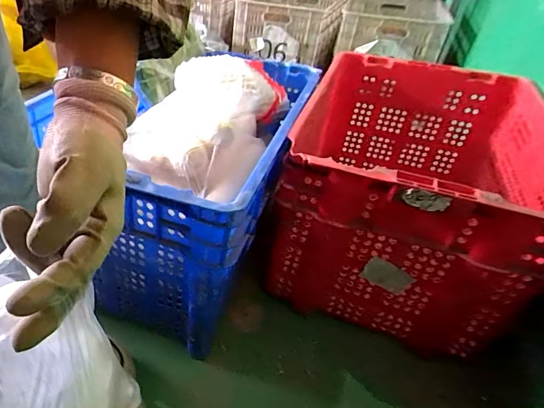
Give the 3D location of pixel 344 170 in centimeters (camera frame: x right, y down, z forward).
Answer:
(8.8, -4.1, 56.6)

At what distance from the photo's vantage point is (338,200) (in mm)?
591

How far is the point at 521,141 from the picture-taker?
876 mm

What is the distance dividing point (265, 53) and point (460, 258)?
136.7 centimetres

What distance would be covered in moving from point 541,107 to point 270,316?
0.61 m

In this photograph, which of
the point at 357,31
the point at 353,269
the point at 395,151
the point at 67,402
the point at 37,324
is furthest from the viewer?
the point at 357,31

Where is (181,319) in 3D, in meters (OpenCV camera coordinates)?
(-0.139, 0.179, 0.599)

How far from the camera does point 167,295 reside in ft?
1.90

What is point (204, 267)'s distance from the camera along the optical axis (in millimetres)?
504

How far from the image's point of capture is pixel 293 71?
35.64 inches

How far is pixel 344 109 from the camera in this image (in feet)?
3.61

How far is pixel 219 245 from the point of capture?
0.47 metres

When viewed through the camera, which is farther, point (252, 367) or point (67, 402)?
point (252, 367)

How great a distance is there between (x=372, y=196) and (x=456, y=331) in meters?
0.28

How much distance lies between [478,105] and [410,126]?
0.452 feet

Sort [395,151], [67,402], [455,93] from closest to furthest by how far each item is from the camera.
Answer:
[67,402] → [455,93] → [395,151]

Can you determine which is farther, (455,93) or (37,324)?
(455,93)

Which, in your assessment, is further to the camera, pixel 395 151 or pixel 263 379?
pixel 395 151

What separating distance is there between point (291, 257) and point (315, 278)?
57 mm

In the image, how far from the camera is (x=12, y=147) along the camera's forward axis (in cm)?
38.0

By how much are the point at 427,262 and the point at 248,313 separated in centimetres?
31.1

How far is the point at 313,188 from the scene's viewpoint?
611 millimetres

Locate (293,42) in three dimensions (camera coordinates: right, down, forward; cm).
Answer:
(6.8, -62.5, 169.2)
